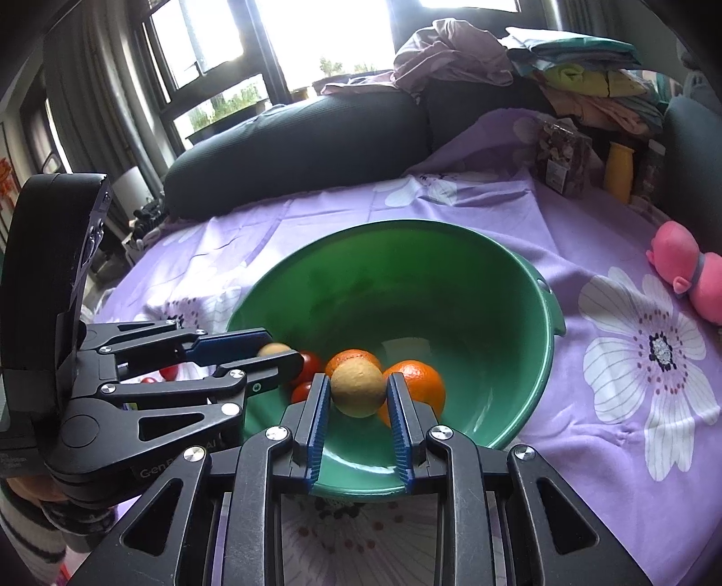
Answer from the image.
- How far away from the viewer does the spot at 498,269 sit? Report lengths in metres.
- 0.171 metres.
- Tell me the distance between the spot at 401,526 and the spot at 256,420. Report lengths in metres.
- 0.110 metres.
- Tell me how far into the scene the spot at 256,420 sits, measured from the camera. Report lengths in metres.
- 0.153 metres.
